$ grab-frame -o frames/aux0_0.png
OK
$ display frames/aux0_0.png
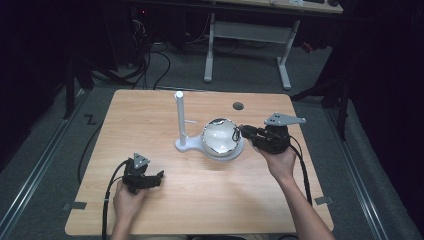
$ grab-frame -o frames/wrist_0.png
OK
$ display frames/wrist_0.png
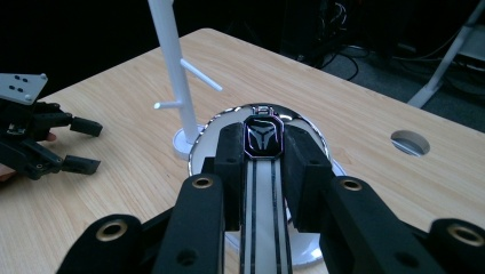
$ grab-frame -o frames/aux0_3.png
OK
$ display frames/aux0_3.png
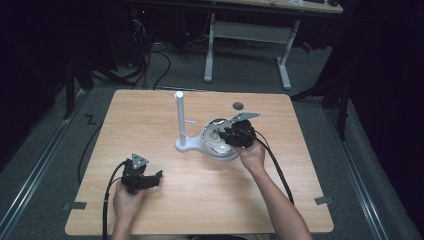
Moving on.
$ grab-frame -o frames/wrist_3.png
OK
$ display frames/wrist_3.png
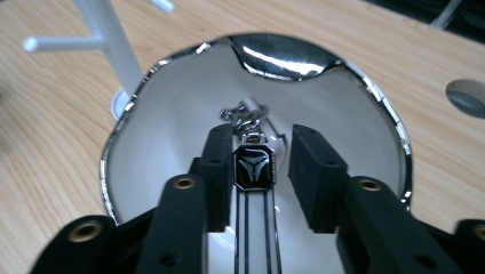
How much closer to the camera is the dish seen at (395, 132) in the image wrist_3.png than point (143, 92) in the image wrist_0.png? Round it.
0.37 m
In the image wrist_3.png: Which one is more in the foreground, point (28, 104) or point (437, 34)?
point (28, 104)
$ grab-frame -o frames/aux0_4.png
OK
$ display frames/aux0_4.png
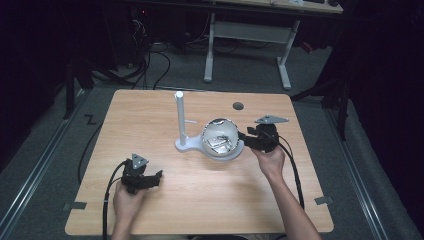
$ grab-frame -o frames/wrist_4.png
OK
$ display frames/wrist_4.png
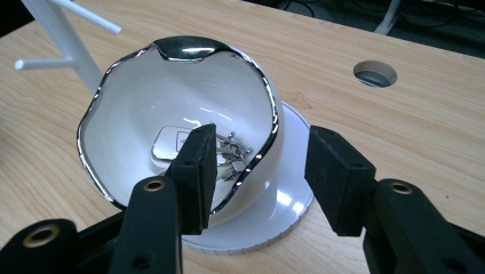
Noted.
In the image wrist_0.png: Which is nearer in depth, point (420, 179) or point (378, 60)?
point (420, 179)
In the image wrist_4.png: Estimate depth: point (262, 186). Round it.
about 0.16 m
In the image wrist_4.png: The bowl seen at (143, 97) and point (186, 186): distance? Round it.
about 0.15 m
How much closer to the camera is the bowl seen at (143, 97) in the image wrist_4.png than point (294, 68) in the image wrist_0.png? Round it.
0.30 m
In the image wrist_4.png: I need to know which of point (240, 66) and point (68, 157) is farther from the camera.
point (68, 157)
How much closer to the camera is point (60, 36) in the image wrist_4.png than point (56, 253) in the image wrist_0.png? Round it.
0.07 m
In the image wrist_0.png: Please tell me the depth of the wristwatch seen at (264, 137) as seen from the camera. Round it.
about 0.11 m
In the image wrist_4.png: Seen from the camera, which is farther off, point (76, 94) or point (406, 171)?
point (76, 94)
